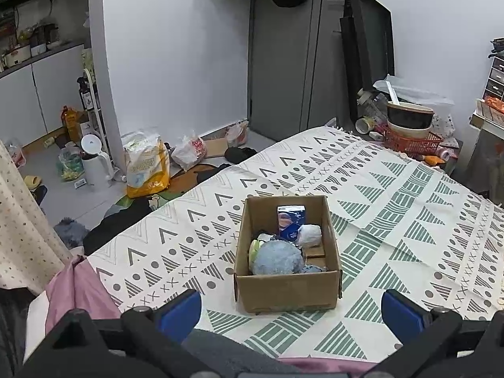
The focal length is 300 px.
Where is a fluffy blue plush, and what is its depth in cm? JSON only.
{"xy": [278, 257], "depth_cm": 43.9}
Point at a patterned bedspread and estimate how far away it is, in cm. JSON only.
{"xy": [411, 231], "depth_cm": 60.8}
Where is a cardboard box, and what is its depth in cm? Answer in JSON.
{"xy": [316, 291], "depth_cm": 42.6}
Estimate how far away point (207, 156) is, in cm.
162.6
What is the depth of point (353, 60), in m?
0.937
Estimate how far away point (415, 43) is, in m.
1.030
